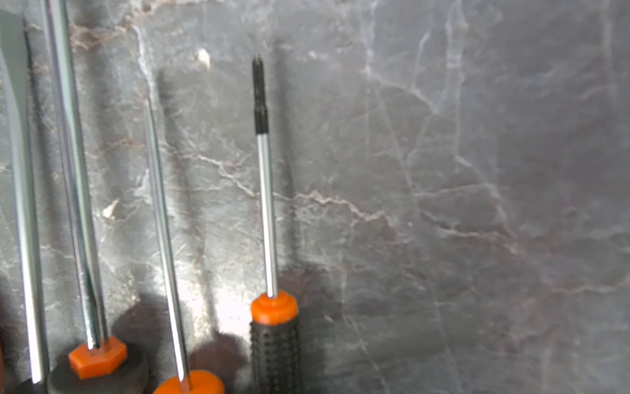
point (532, 56) distance to camera:
7.5 centimeters
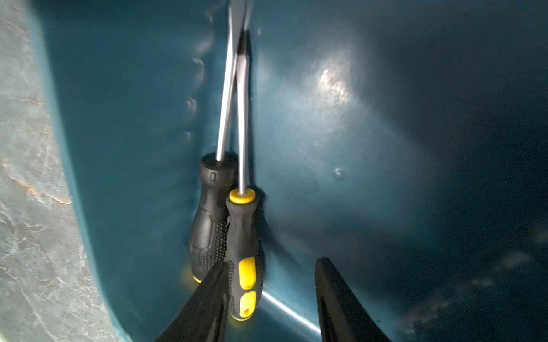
the storage box located at (130, 115) distance to camera:
7.0 centimeters
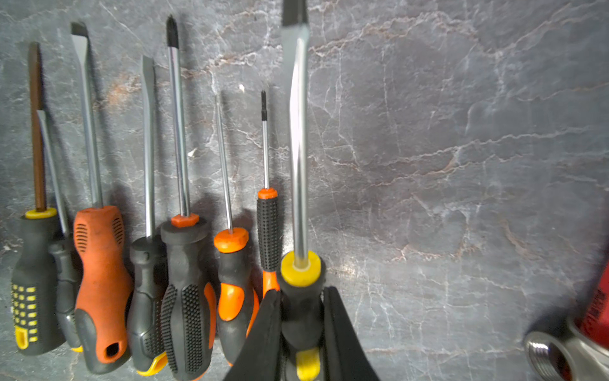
point (325, 256) distance to camera:
13.3 centimeters
